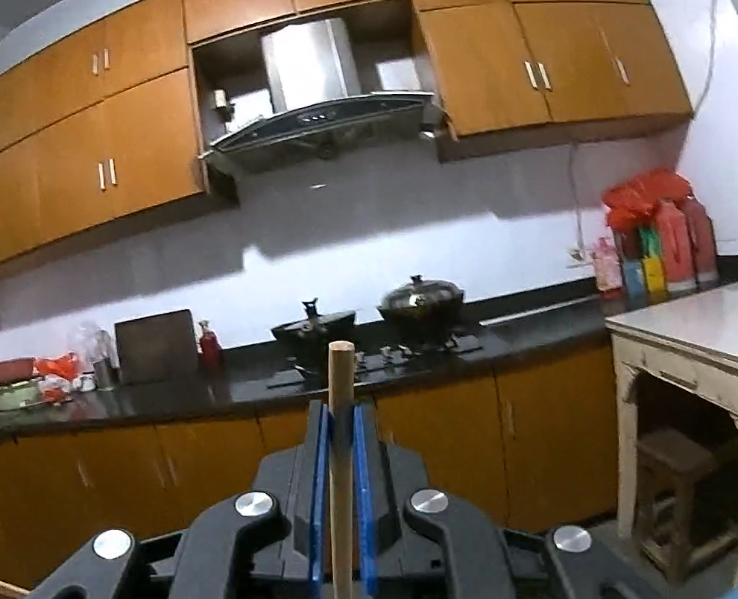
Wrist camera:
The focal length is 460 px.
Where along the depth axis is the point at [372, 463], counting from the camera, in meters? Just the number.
0.09
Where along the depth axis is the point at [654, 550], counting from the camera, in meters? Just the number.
1.10
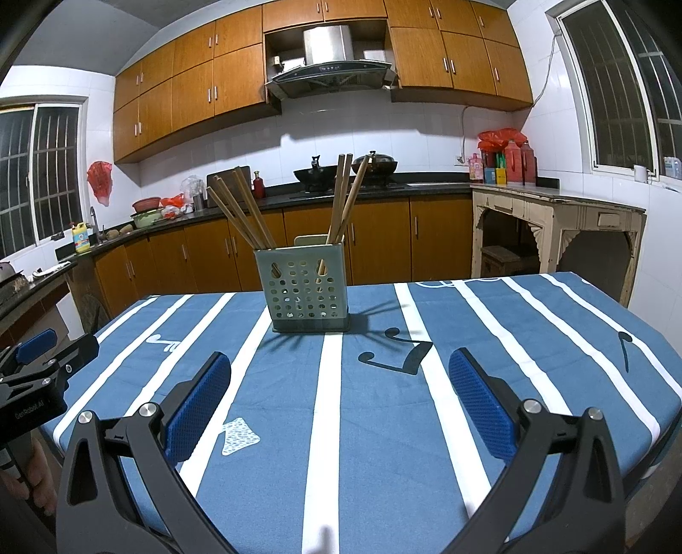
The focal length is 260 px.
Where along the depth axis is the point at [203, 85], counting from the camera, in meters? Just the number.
1.41
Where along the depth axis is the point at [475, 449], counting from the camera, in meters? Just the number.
0.19
